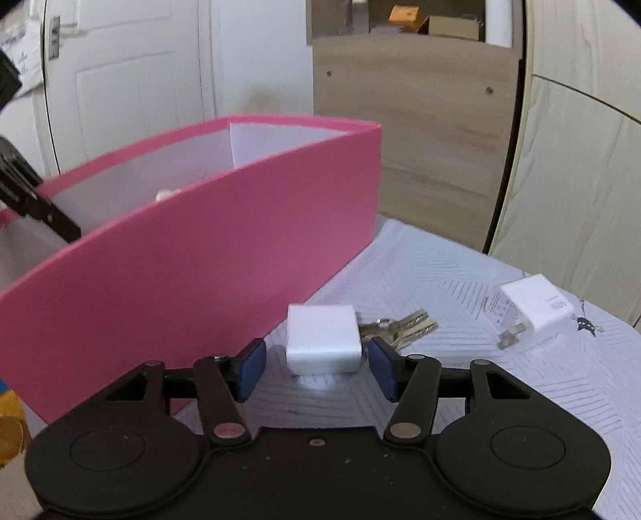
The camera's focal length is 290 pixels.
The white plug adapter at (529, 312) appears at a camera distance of 164 millimetres.
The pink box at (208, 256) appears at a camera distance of 130 millimetres.
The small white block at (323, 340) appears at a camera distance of 156 millimetres.
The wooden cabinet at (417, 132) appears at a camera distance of 522 millimetres.
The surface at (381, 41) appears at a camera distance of 451 millimetres.
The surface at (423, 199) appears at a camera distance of 591 millimetres.
